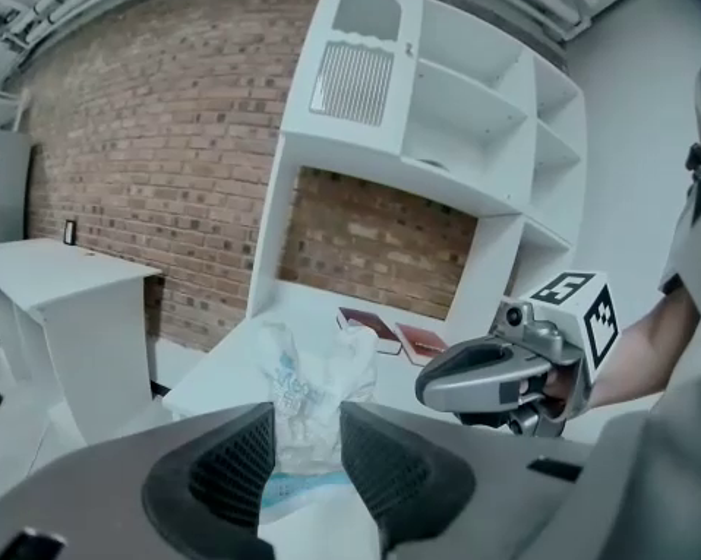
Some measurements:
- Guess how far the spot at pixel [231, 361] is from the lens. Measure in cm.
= 37.8
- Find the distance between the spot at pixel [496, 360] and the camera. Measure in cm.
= 16.9
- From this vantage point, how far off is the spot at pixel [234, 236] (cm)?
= 82.9
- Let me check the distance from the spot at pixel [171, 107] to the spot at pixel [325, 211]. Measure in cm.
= 89.5
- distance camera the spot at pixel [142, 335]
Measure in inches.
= 28.6
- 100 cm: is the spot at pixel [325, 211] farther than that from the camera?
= no
